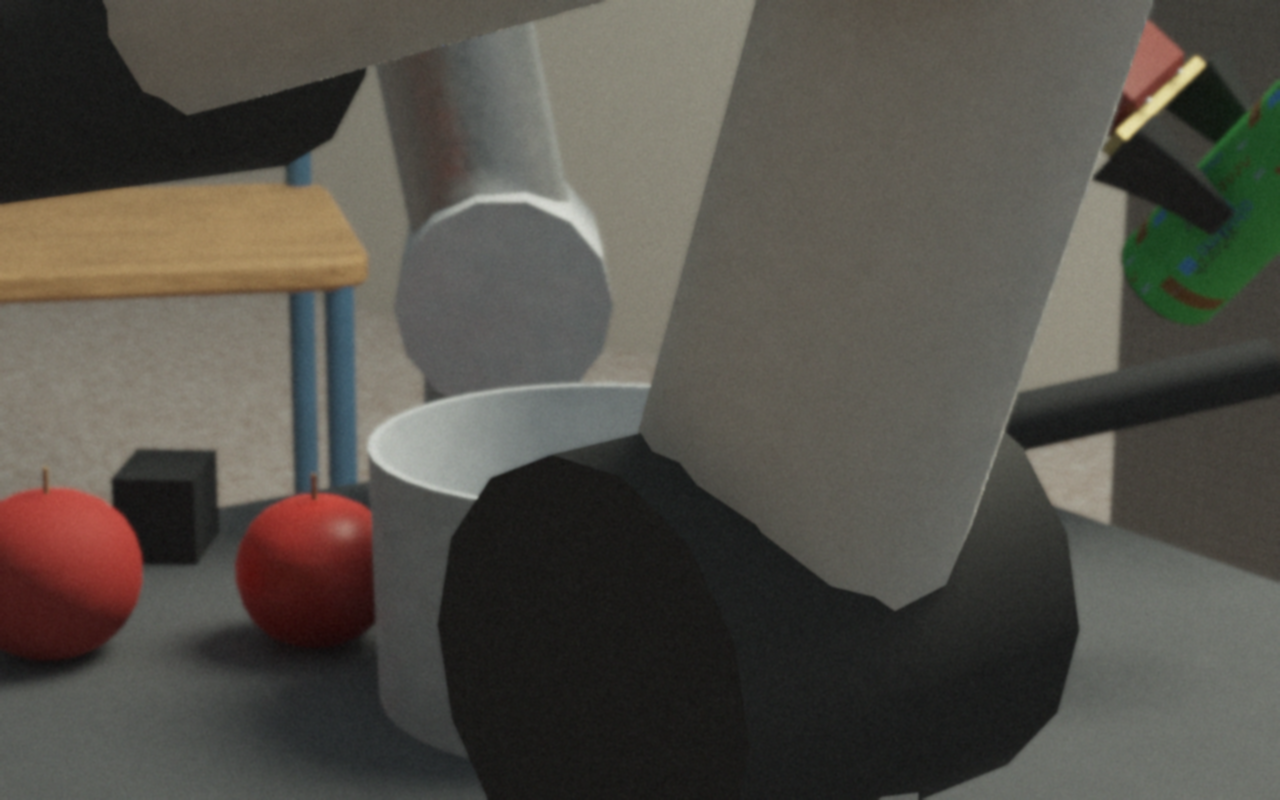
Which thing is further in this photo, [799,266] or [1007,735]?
[1007,735]

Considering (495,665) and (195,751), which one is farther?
(195,751)

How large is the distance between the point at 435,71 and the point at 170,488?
20.7 centimetres

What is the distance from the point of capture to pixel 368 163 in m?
4.294

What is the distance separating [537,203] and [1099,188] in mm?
2577

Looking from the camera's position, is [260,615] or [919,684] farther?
[260,615]

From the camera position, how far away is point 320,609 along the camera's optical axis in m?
1.014

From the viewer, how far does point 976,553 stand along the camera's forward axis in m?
0.596

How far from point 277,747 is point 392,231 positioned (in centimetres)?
338.8

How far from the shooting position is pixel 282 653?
3.394 ft

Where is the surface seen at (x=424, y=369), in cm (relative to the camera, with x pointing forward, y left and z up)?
(115.2, 9.2, 1.3)

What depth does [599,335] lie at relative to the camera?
115.2 cm

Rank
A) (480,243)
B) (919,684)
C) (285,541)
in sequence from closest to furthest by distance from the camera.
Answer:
(919,684) < (285,541) < (480,243)

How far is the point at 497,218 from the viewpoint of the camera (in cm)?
113.7

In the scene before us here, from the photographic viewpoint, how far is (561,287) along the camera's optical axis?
1.146 m

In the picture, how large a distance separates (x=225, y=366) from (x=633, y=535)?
348.5cm

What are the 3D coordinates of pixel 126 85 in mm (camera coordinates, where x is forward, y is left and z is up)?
(610, 116, 71)

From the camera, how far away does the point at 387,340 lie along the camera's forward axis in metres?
4.159

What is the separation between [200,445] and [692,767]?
3066 millimetres

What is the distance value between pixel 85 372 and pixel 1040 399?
3.114m

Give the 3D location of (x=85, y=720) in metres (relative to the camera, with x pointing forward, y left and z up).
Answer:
(0.966, 0.198, -0.115)

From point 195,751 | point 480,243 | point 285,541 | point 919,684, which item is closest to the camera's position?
point 919,684

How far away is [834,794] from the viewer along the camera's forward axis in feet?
1.888
